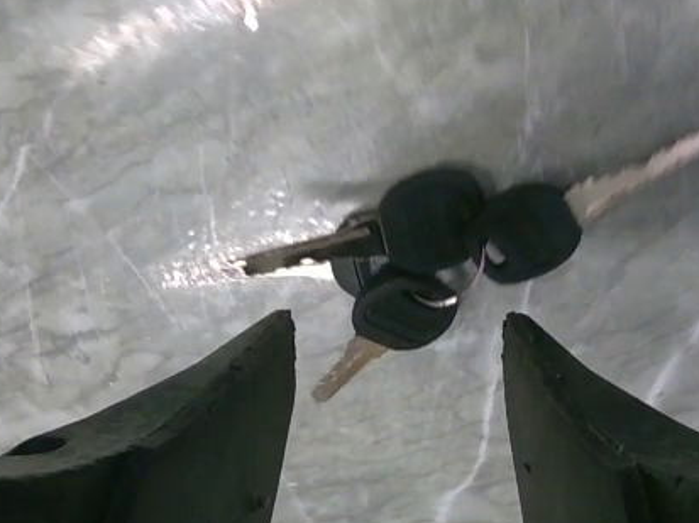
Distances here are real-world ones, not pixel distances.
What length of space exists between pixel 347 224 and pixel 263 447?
0.259 ft

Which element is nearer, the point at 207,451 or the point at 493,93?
the point at 207,451

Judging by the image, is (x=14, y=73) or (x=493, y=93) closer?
(x=493, y=93)

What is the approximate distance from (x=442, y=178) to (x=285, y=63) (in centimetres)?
5.0

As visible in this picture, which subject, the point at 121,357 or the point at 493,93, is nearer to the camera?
the point at 493,93

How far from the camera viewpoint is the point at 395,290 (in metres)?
0.177

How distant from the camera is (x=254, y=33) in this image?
0.170 m

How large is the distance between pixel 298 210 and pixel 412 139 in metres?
0.039

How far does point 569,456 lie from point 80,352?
19.6 centimetres

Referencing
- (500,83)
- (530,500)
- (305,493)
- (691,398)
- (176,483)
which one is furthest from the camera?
(305,493)

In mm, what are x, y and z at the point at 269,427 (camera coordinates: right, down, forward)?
(-15, 31, 127)

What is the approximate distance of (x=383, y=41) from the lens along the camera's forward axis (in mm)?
162

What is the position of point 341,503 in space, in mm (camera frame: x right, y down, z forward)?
(-2, 84, 235)

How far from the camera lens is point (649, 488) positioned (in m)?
0.054

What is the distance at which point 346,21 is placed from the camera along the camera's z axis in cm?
16.3

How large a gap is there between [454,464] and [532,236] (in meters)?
0.089

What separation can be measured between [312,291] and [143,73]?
76 mm

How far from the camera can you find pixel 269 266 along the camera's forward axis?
196mm

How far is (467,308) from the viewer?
188 millimetres

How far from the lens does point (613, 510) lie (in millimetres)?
60

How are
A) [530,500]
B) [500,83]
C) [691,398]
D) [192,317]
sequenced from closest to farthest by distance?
[530,500]
[500,83]
[691,398]
[192,317]

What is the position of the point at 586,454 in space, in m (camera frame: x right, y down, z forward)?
(0.027, 0.022, 0.073)

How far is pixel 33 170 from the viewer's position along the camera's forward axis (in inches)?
8.19
